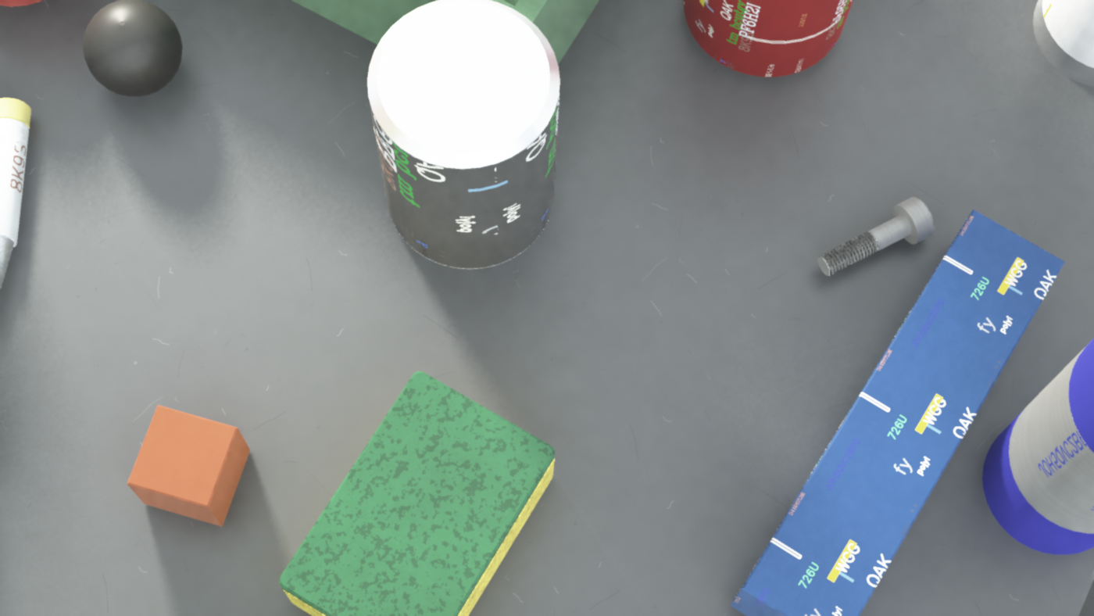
In this image, the depth of the ball at column 132, row 48 is roughly 28.0 inches.
The range from the camera to the bolt at column 902, row 226 is 28.2 inches.
The sponge at column 421, row 510 sits 25.3 inches from the camera.
distance from the sponge at column 421, row 510 to the bolt at column 902, row 226 is roughly 9.6 inches
Between the ball at column 132, row 48 and the block at column 189, row 465, the distance is 7.4 inches.
The surface at column 231, row 429 appears at a camera distance of 25.9 inches.
The surface at column 759, row 612 lies at roughly 25.6 inches from the camera.
